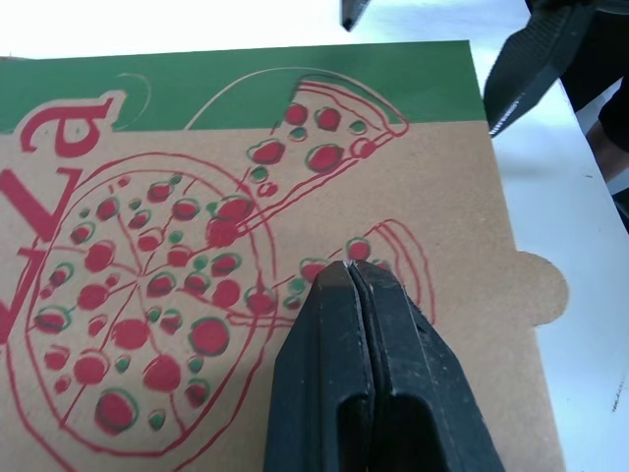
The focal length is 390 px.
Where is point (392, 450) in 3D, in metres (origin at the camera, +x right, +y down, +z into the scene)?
(0.012, 0.033, 0.061)

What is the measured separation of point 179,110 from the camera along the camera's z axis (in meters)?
0.146

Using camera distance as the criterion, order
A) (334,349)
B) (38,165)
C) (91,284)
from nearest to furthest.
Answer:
(334,349) < (91,284) < (38,165)

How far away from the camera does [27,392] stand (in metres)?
0.098

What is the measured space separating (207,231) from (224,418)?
0.054 meters

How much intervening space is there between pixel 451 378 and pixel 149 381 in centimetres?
7.4

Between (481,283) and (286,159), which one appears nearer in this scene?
(481,283)

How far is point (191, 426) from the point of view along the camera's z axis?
90 millimetres

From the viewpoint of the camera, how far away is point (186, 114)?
0.474 feet

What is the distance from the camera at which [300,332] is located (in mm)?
71

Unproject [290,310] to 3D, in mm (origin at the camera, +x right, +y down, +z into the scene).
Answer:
(-8, 19, 104)

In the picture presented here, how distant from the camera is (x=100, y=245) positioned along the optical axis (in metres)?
0.121

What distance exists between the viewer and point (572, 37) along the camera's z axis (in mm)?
139

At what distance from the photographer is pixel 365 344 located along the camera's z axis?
0.213 ft

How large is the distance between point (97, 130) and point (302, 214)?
0.090 metres

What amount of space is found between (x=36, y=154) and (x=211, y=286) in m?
0.093

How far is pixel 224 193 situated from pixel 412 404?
91 millimetres

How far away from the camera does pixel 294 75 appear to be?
14.8 centimetres

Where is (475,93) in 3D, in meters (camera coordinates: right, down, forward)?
(0.055, -0.051, 0.136)

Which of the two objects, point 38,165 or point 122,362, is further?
point 38,165

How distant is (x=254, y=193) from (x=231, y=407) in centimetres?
6.4

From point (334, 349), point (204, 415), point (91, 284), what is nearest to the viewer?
point (334, 349)

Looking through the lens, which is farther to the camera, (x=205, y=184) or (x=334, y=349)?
(x=205, y=184)
